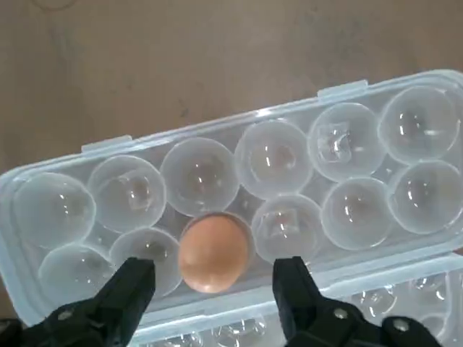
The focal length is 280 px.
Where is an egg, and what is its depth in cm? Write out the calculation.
Pixel: (214, 245)
Edges: (214, 215), (214, 292)
Apparent size = 292 - 215 = 77 px
Real size ≈ 4.6 cm
Distance = focal length × real size / apparent size = 280 × 4.6 / 77 = 16.7 cm
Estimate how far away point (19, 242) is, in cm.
17.6
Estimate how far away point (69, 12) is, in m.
0.189
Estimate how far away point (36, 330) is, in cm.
8.5
